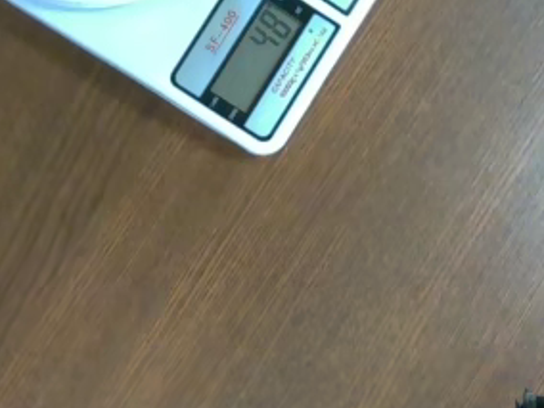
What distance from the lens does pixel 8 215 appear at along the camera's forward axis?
11.91 inches

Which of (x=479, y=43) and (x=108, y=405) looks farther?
(x=479, y=43)

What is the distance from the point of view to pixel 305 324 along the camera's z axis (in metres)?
0.30

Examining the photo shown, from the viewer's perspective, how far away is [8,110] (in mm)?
307

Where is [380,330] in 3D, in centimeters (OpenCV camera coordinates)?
(5.2, 6.1, 30.6)

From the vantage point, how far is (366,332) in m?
0.30

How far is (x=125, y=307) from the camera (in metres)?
0.30

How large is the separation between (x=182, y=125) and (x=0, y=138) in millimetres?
93

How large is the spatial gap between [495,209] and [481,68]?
0.07 m

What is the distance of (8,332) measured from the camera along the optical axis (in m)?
0.30

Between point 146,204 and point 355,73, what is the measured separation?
4.83 inches

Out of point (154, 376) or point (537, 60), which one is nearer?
point (154, 376)

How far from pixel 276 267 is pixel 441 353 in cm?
8.9

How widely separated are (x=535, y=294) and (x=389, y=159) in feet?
0.31

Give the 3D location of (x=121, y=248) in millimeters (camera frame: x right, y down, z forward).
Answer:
(-75, 22, 303)

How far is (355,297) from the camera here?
30.6cm

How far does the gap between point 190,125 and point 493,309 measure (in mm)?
173

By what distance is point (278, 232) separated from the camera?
307mm

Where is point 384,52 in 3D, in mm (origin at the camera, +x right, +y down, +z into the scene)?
(55, -76, 317)

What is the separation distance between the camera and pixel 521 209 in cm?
31.3
